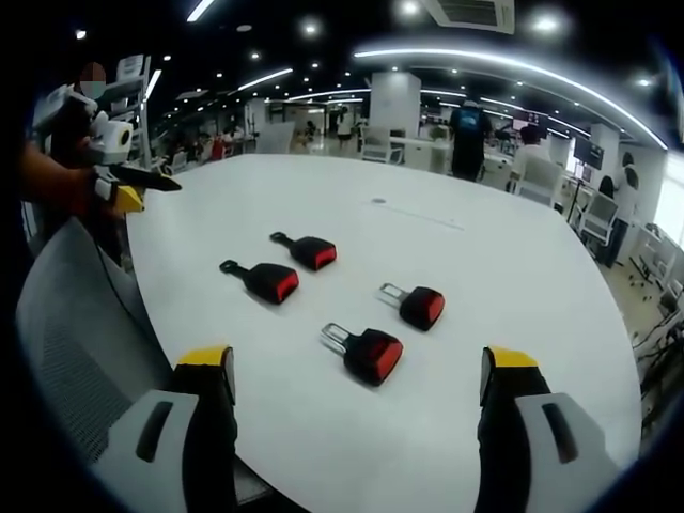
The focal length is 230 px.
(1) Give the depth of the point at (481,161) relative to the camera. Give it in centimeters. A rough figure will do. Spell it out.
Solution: Two hundred twenty-eight centimetres
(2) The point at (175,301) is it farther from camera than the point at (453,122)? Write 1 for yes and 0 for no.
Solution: 0
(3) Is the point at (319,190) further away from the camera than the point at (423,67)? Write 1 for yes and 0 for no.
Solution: 0
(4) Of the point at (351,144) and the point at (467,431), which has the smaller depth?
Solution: The point at (467,431)
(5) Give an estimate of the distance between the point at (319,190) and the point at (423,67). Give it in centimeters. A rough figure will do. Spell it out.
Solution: Five hundred thirty-seven centimetres
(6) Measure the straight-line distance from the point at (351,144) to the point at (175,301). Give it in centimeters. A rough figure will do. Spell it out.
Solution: Four hundred seventy-nine centimetres
